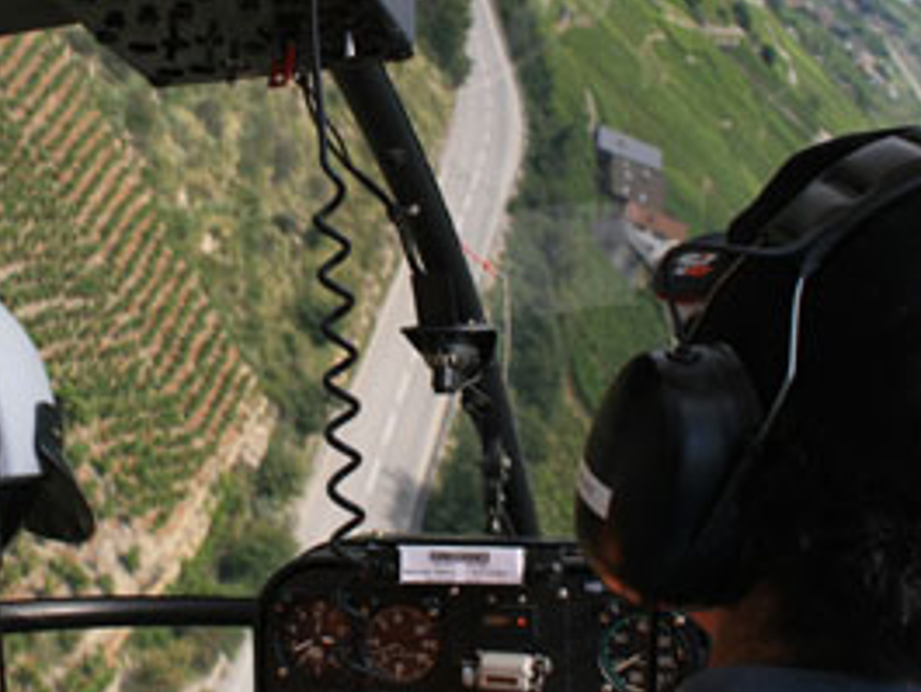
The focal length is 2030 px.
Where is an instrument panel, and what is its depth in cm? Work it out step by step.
Pixel: (457, 658)
Edge pixels: (255, 658), (703, 658)
Span in the image = 703 - 255 = 448 px
Real span ~ 33.8 cm
Distance from the camera = focal length * real span / span in the image = 2030 * 33.8 / 448 = 153.2 cm
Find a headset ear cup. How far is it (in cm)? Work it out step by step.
Pixel: (669, 478)
Edge pixels: (655, 603), (686, 346)
Span in the image = sqrt((686 - 655)**2 + (603 - 346)**2) = 259 px
Real span ~ 12.2 cm
Distance from the camera = focal length * real span / span in the image = 2030 * 12.2 / 259 = 95.6 cm
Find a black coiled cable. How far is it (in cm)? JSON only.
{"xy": [331, 262], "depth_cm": 151.4}
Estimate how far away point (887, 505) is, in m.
0.901
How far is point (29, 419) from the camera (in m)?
1.222
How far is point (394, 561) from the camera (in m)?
1.497
